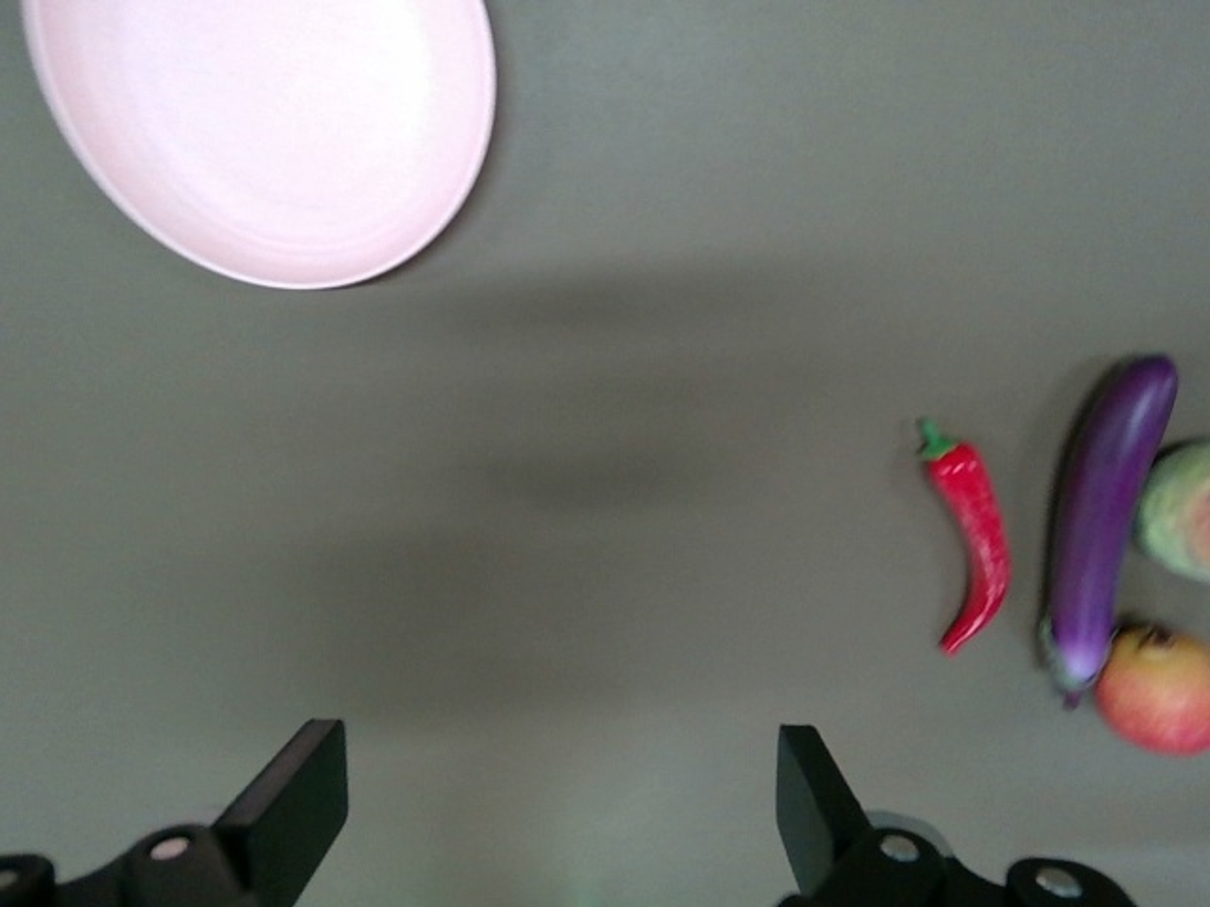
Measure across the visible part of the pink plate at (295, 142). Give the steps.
Physical size ≈ 18.8 cm
Opposite edges: (70, 144), (486, 144)
Size in pixels = 486 − 70 = 416 px
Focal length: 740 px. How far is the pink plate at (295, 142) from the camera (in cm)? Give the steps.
Distance = focal length × physical size ÷ size in pixels = 740 × 18.8 ÷ 416 = 33.4 cm
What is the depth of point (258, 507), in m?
0.432
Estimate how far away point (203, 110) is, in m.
0.347
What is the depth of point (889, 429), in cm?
43.4
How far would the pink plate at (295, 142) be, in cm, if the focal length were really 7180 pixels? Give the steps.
Distance = focal length × physical size ÷ size in pixels = 7180 × 18.8 ÷ 416 = 324.5 cm
